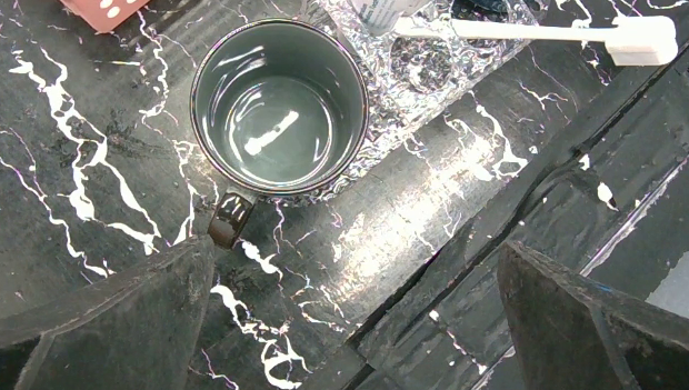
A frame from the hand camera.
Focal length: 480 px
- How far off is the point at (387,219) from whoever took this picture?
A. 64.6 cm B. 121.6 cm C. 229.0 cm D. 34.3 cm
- D
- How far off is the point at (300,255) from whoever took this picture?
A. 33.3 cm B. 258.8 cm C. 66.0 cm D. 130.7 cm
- A
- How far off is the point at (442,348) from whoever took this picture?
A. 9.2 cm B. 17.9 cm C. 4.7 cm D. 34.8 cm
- D
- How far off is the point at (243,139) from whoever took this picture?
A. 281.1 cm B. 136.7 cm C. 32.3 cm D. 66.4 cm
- C
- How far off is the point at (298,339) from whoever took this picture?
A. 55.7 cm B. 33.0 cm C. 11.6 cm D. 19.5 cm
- B
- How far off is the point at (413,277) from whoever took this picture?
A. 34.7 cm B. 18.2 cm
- A
